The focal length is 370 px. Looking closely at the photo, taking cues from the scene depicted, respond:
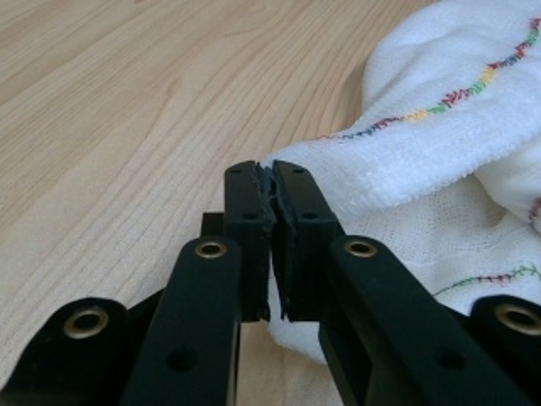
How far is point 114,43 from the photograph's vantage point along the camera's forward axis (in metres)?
0.193

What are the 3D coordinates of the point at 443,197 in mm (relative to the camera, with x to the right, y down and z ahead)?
(70, -2, 155)

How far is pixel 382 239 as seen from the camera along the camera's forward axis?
0.456 feet

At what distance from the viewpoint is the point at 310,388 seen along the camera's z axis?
0.387 feet

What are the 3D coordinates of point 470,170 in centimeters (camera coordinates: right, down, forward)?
(6.5, -1.1, 12.6)

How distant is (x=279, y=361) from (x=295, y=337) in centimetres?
1.2

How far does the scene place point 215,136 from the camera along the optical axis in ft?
0.548

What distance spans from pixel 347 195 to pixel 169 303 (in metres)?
0.072

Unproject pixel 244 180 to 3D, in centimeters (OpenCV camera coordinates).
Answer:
(-0.8, -0.6, 10.3)

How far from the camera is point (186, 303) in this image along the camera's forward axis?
0.061 metres

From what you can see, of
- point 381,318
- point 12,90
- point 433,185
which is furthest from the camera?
point 12,90

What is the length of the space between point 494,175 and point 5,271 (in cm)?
17.9

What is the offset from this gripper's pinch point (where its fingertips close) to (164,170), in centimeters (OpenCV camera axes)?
(-4.1, -1.0, 4.7)

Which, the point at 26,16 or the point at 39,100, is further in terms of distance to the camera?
the point at 26,16

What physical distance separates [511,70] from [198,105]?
12.8 cm

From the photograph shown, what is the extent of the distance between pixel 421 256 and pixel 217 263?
0.099m

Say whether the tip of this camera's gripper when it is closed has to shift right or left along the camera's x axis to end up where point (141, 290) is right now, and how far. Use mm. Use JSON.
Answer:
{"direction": "left", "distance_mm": 42}

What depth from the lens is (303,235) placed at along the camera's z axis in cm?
8.2

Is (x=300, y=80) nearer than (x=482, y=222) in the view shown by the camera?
No

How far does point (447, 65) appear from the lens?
0.147 m

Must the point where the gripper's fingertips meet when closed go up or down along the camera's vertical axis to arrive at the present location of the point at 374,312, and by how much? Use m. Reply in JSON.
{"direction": "down", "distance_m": 0.022}

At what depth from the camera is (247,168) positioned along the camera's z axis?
0.114m

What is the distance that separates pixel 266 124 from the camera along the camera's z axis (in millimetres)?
174

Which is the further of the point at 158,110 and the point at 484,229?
the point at 158,110

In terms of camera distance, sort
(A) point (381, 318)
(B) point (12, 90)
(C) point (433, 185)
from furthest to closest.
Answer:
1. (B) point (12, 90)
2. (C) point (433, 185)
3. (A) point (381, 318)

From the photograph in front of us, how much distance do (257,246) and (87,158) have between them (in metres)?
0.107

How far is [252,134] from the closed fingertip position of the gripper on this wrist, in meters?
0.068
